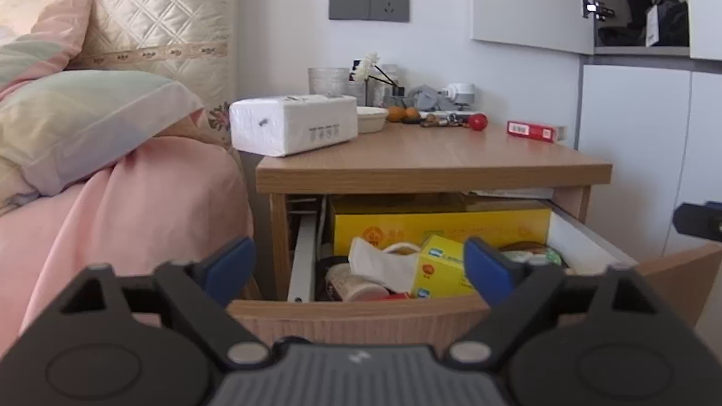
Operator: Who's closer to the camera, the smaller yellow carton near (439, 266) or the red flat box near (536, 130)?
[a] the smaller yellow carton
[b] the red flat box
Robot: [a] the smaller yellow carton
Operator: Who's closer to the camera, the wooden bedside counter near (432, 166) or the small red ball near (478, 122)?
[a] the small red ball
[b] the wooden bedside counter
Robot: [b] the wooden bedside counter
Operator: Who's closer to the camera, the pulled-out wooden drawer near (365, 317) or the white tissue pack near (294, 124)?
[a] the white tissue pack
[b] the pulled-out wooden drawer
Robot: [b] the pulled-out wooden drawer
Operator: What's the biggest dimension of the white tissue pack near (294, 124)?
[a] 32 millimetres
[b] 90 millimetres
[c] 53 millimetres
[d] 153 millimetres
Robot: [d] 153 millimetres
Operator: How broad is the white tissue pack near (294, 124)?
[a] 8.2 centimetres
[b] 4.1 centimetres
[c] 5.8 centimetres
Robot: [c] 5.8 centimetres
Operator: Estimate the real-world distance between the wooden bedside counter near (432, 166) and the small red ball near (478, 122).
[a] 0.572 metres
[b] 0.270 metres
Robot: [b] 0.270 metres
